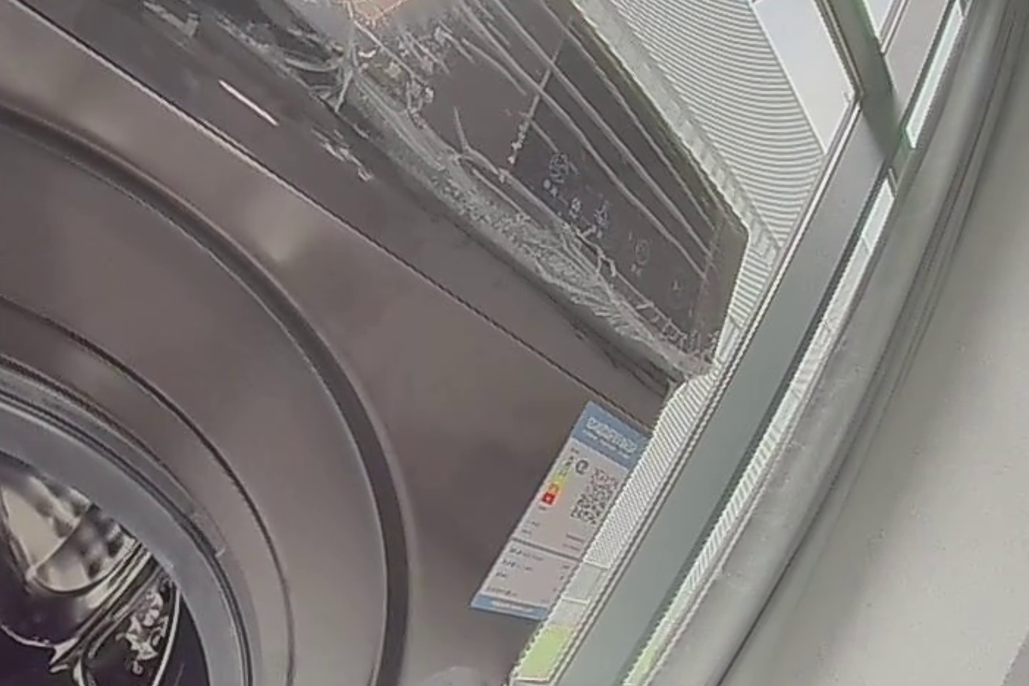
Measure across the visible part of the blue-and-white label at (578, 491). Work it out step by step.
Real size ≈ 11.3 cm
Opposite edges: (507, 614), (621, 419)
Size in the image = √((621 − 507)² + (614 − 419)²) = 226 px
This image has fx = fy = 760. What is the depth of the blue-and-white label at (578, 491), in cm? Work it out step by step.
Depth = focal length × real size ÷ size in the image = 760 × 11.3 ÷ 226 = 38.0 cm
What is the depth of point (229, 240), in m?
0.223
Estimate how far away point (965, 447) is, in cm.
207.4
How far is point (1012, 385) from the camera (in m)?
2.069
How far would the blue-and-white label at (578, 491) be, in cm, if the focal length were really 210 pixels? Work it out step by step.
Depth = focal length × real size ÷ size in the image = 210 × 11.3 ÷ 226 = 10.5 cm
